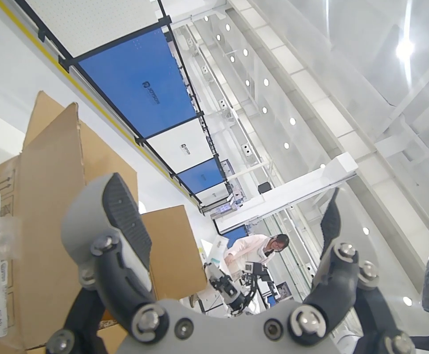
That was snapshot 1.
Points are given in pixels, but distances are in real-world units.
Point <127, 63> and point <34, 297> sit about 266 centimetres from each other.
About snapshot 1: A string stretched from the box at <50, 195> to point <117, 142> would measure 271 centimetres.
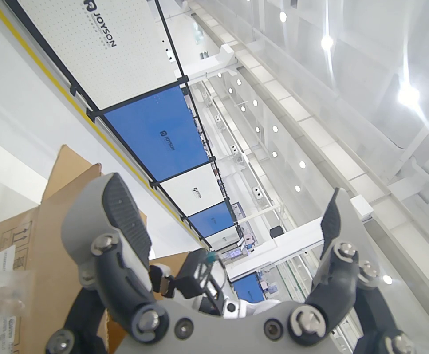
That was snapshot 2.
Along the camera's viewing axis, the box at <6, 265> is 24 centimetres out.
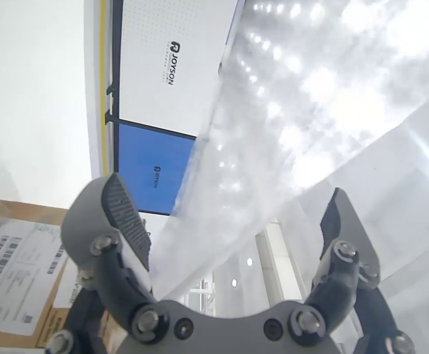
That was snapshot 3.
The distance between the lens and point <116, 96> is 228 centimetres.
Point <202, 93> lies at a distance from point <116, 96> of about 91 centimetres.
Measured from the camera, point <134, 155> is 271 centimetres away.
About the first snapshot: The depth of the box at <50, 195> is 22 centimetres.
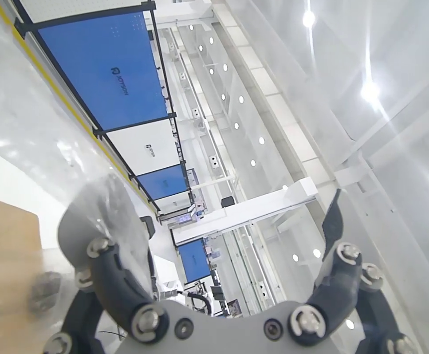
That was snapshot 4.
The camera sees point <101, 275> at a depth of 7 centimetres.
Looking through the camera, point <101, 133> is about 299 centimetres away.
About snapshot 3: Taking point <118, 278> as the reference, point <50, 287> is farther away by 10 centimetres.
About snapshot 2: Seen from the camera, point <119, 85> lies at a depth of 225 centimetres.
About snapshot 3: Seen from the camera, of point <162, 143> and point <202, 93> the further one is point <162, 143>.
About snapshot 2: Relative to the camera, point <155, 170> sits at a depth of 331 centimetres.
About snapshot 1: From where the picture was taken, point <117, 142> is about 268 centimetres away.
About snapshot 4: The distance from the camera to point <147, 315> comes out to 6 centimetres.
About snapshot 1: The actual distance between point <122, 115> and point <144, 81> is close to 60 centimetres.
